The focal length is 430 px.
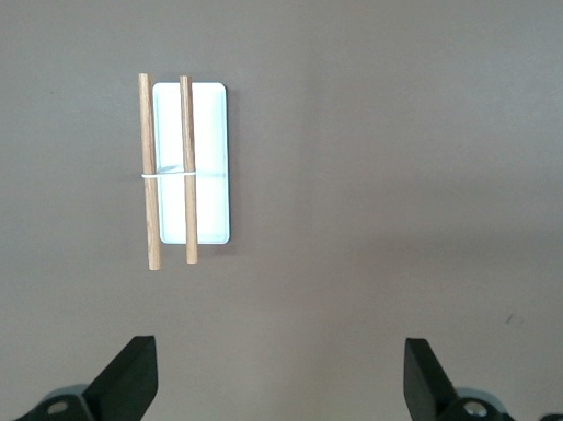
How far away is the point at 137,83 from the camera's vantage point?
0.636m

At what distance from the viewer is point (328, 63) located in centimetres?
61.1

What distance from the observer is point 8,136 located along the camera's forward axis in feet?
2.167

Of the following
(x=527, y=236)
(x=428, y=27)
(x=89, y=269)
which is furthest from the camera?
(x=89, y=269)

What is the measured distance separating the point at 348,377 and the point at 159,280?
34.4 cm

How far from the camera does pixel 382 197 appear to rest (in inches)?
25.13

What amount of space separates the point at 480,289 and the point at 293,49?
1.533 feet

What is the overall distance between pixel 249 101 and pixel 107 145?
0.225 meters

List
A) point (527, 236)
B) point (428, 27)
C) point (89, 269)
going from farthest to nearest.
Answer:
point (89, 269), point (527, 236), point (428, 27)

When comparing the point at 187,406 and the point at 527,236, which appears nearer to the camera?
the point at 527,236

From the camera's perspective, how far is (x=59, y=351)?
717mm

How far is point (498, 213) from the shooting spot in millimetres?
631

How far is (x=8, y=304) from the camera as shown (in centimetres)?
70.8

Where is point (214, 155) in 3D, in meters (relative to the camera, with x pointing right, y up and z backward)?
(-0.099, 0.082, -0.639)

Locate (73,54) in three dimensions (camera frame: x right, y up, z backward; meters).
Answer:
(-0.303, 0.230, -0.633)

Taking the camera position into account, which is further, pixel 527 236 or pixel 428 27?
pixel 527 236

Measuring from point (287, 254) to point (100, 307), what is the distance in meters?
0.315

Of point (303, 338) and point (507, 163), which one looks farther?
point (303, 338)

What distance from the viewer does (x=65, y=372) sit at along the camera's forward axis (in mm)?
722

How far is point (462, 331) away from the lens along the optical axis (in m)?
0.666

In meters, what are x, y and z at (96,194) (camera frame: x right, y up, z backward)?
(-0.283, 0.026, -0.667)

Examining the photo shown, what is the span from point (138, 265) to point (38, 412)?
59.8 cm

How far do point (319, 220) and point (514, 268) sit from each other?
1.037 feet
